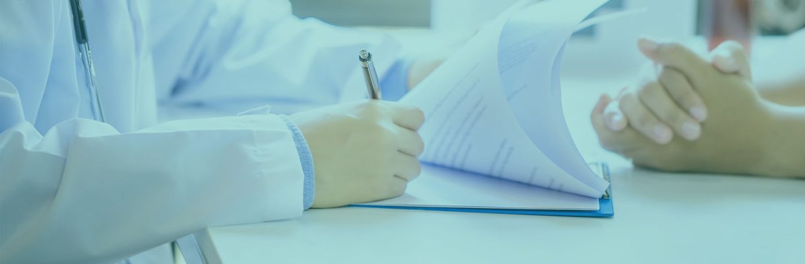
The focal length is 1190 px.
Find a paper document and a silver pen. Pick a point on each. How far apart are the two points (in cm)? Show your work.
Paper document: pixel (482, 193), depth ≈ 107.8 cm
Silver pen: pixel (369, 75), depth ≈ 110.2 cm
Gap in the image plane ≈ 14.9 cm
Depth gap = 110.2 − 107.8 = 2.4 cm
Straight-line distance = √(gap in the image plane² + depth gap²) = √(14.9² + 2.4²) = 15.1 cm
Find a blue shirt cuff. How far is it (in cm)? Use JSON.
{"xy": [304, 162], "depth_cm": 104.2}
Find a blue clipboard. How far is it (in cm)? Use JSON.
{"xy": [579, 213], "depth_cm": 102.0}
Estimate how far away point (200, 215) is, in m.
0.98
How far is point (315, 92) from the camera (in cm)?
161.1
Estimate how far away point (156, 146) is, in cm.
98.9
